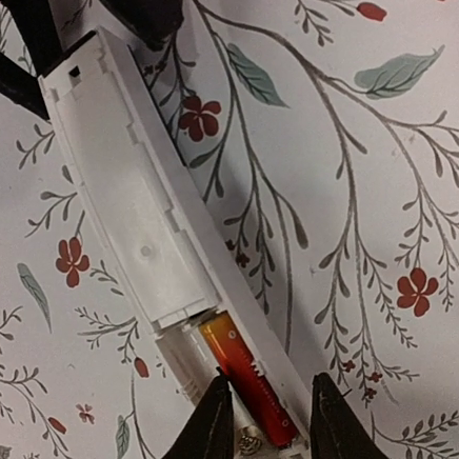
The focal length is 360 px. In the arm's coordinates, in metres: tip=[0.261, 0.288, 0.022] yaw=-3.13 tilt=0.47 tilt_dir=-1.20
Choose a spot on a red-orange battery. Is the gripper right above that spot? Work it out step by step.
Red-orange battery: at (235, 358)
Spot straight below the gripper: (270, 387)
Error right in the image ≈ -0.009 m
Error up in the image ≈ 0.012 m
Image right, in the arm's axes = (cos(yaw), sin(yaw)) = (cos(-3.13), sin(-3.13)) = (-1.000, -0.012)
Image up, in the arm's axes = (-sin(yaw), cos(yaw)) = (0.012, -1.000)
Move = error right · image right + error up · image up = -0.009 · (-1.000, -0.012) + 0.012 · (0.012, -1.000) = (0.009, -0.012) m
Goal = tip + move = (0.261, 0.288) + (0.009, -0.012) = (0.270, 0.276) m
Distance to move = √(0.009² + (-0.012)²) = 0.015 m
Lined up (within 0.02 m)? 0.015 < 0.02, so yes
